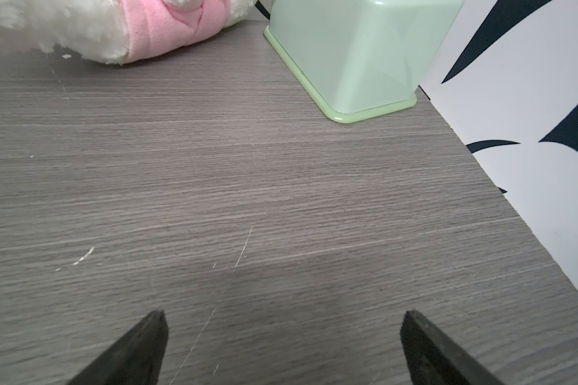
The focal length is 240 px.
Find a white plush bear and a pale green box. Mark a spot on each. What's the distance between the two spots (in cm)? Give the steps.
White plush bear: at (121, 12), depth ≈ 18.9 cm
Pale green box: at (361, 19), depth ≈ 20.2 cm
Gap across the image ≈ 19.0 cm
Depth gap = 20.2 - 18.9 = 1.3 cm
Straight-line distance = sqrt(gap across the image^2 + depth gap^2) = sqrt(19.0^2 + 1.3^2) = 19.0 cm
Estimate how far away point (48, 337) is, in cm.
11.9
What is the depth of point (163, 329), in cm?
9.5
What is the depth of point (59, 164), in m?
0.171
